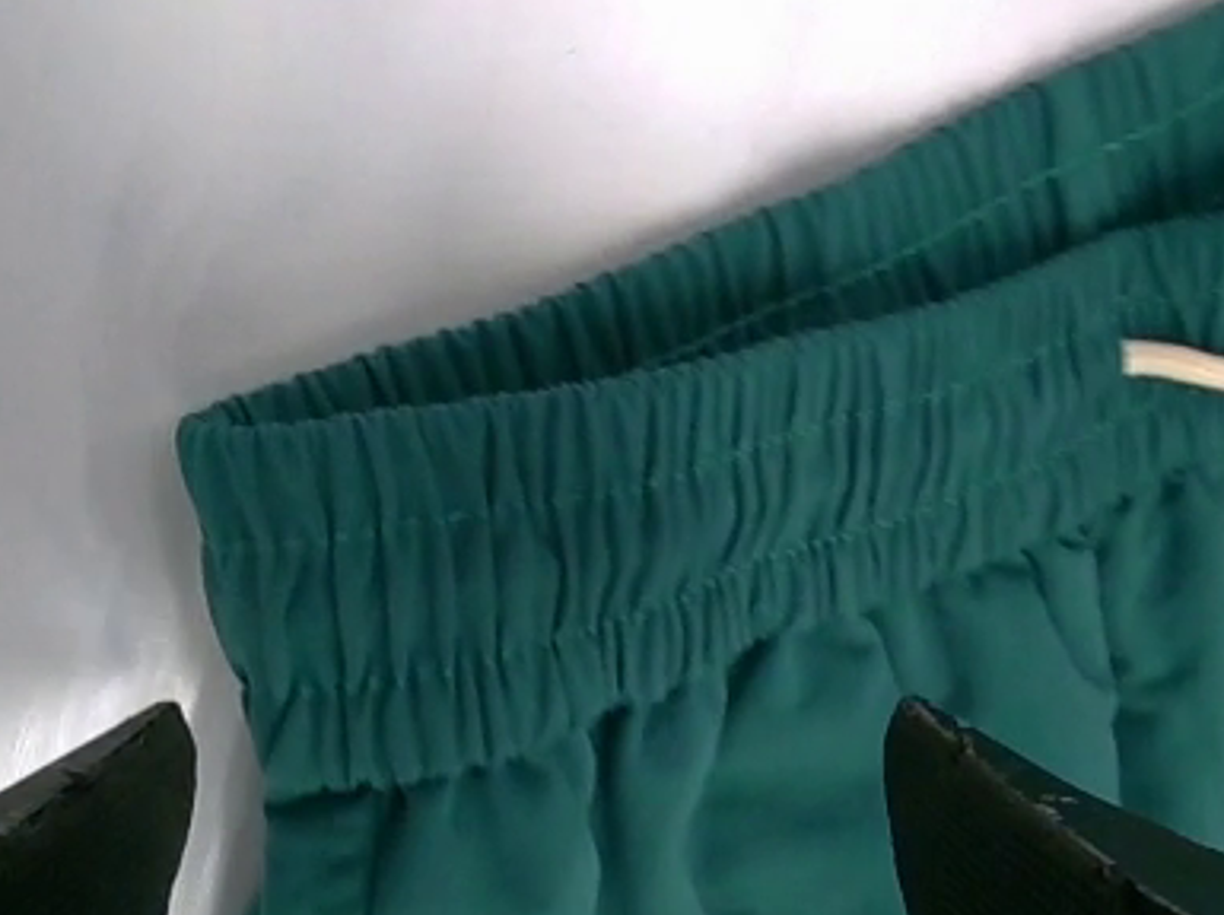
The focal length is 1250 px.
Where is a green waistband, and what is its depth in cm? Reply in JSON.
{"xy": [484, 535], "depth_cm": 15.5}
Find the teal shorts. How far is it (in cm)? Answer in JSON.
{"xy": [583, 576], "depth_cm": 16.1}
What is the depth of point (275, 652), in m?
0.149
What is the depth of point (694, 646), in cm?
17.3
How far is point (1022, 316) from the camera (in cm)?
18.6
